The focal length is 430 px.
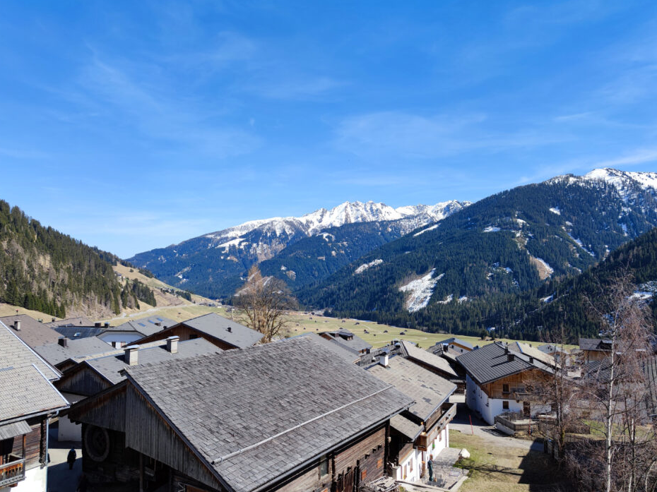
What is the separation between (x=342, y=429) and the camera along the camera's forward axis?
22627 millimetres

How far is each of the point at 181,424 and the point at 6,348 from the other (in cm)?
1331

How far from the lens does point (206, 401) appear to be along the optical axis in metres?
20.1

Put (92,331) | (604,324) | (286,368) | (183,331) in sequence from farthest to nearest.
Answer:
(92,331) → (183,331) → (286,368) → (604,324)

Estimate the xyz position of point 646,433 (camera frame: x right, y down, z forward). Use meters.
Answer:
(18.88, 11.20, 25.48)

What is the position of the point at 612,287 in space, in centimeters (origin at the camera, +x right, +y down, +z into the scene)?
(1342, 201, 2046)

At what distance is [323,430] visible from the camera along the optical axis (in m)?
21.8

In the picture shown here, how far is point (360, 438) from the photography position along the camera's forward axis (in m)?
25.6

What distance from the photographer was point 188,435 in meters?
17.3

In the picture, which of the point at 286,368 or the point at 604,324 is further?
the point at 286,368

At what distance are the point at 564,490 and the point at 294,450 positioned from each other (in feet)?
77.1

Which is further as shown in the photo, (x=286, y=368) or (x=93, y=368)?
(x=93, y=368)

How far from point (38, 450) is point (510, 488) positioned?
30.9 metres

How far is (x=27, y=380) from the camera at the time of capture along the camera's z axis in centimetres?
2254

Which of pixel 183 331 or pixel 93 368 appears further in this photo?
pixel 183 331

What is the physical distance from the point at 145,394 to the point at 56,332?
63.2 metres

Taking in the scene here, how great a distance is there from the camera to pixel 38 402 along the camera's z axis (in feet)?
71.2

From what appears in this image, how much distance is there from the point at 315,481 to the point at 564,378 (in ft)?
71.6

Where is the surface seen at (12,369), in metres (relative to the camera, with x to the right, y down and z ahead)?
(-16.94, 6.65, 22.66)

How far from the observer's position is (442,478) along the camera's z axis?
34.1 metres

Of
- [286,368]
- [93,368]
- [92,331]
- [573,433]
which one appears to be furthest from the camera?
[92,331]

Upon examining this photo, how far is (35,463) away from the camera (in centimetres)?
2149

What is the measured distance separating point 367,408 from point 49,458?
2359 cm
